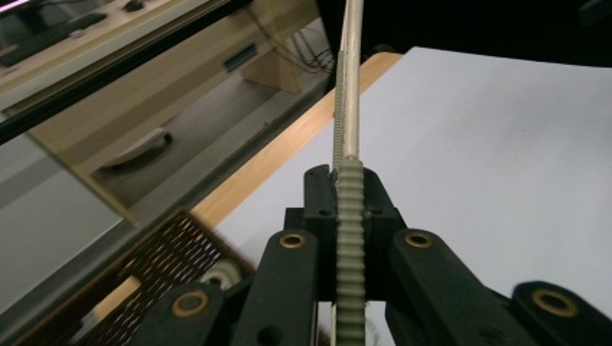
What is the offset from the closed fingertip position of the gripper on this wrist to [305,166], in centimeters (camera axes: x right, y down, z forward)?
(-1.2, -1.8, 42.0)

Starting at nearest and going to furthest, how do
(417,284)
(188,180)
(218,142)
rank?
1. (417,284)
2. (188,180)
3. (218,142)

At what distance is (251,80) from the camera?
6.953ft

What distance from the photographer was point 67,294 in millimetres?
1247

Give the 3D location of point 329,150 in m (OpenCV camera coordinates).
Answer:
(0.040, -0.039, 0.546)

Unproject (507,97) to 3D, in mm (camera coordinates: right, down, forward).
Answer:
(337, -127, 522)

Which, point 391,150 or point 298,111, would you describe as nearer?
point 391,150

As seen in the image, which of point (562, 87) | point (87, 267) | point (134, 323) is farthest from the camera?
point (87, 267)

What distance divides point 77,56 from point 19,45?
0.453 m

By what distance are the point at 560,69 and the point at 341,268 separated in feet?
2.150

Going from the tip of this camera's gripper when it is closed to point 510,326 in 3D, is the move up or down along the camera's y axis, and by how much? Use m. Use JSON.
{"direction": "down", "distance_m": 0.017}

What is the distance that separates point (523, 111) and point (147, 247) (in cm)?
56.8

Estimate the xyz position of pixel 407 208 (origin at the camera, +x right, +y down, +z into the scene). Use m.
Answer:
(0.137, 0.048, 0.424)

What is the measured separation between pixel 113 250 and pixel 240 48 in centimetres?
110.5

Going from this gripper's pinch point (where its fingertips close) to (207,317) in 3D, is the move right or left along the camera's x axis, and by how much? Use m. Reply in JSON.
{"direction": "left", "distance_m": 0.027}

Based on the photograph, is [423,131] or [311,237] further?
[423,131]

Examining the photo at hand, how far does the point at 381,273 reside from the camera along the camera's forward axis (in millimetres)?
84

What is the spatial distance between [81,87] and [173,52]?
541 millimetres

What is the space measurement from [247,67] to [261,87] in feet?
0.524

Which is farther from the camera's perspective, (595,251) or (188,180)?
(188,180)

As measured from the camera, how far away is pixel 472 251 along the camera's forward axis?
36.0 centimetres

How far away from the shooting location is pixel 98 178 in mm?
1751

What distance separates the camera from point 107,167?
1841 mm

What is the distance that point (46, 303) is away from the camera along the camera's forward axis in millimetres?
1222

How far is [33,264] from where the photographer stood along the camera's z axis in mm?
1170

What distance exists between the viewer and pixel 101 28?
1189 mm

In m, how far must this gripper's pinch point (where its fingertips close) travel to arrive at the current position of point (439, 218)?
0.334
